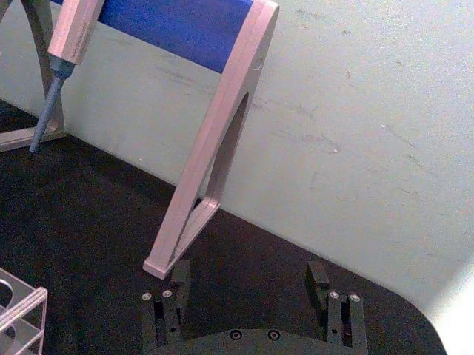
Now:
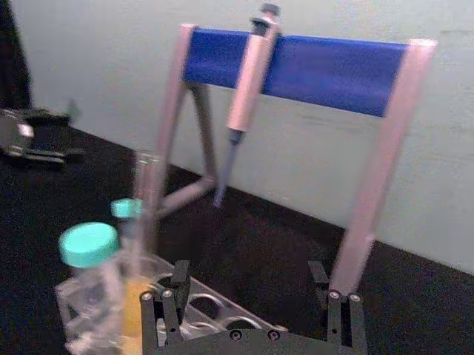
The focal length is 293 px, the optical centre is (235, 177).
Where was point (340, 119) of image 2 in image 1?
[201, 80]
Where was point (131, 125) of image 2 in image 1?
out of view
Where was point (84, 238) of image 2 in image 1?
out of view
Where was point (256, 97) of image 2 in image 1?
[92, 24]
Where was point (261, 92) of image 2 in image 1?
[98, 18]
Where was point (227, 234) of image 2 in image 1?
[54, 188]
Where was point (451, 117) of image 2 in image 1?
[296, 96]
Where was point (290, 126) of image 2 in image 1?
[151, 79]
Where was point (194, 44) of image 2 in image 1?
out of view
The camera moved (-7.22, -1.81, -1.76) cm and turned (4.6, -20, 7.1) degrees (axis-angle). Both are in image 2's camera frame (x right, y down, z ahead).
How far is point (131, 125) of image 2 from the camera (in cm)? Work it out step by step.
In image 1: out of view, so can't triangulate
Estimated depth ≈ 68.2 cm
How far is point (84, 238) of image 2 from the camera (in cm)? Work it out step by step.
In image 1: out of view, so can't triangulate
Estimated depth ≈ 20.4 cm
